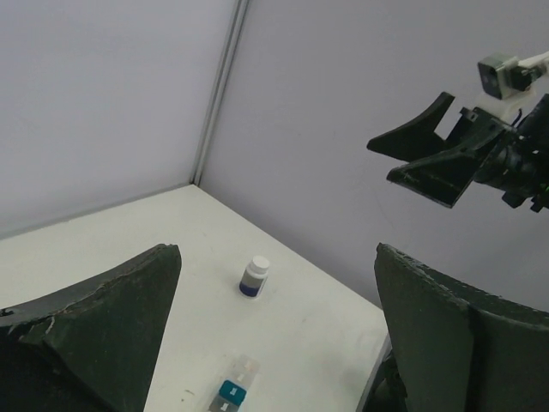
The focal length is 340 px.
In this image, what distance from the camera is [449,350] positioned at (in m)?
0.083

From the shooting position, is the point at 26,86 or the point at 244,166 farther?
the point at 244,166

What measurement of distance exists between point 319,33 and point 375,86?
0.618 ft

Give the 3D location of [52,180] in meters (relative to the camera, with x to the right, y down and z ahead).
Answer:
(-0.460, -0.059, 0.690)

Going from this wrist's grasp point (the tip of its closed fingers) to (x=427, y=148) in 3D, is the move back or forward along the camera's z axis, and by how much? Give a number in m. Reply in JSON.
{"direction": "forward", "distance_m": 0.302}

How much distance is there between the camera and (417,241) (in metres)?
0.815

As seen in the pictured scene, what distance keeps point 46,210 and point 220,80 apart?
550 millimetres

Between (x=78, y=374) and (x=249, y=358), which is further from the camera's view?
(x=249, y=358)

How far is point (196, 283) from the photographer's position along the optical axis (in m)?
0.713

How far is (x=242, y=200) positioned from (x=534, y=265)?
746 millimetres

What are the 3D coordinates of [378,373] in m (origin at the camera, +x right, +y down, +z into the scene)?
(0.202, 0.320, 0.651)

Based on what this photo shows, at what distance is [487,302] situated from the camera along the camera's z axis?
82 millimetres

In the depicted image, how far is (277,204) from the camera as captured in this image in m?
0.979

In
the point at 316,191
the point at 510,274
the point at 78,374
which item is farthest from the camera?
the point at 316,191

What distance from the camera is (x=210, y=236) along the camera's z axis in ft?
2.834

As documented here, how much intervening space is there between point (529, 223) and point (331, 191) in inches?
17.17

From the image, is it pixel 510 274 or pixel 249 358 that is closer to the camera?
pixel 249 358

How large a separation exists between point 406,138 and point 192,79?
2.058ft

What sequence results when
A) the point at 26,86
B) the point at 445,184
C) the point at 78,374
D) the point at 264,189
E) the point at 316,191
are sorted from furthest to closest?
the point at 264,189 > the point at 316,191 > the point at 26,86 > the point at 445,184 > the point at 78,374

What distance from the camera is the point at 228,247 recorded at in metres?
0.851

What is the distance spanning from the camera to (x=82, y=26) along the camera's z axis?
590 millimetres

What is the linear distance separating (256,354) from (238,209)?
518mm

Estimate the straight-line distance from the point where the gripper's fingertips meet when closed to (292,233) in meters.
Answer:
0.833

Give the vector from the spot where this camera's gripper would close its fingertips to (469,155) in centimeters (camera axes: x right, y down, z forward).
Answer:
(20.2, -7.4, 19.7)

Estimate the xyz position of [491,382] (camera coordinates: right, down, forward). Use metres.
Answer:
(0.044, 0.035, 0.067)

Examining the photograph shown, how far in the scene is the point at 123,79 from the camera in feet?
2.325

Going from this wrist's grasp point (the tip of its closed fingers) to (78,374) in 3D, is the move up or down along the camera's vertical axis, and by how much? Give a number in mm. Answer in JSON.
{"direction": "down", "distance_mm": 20}
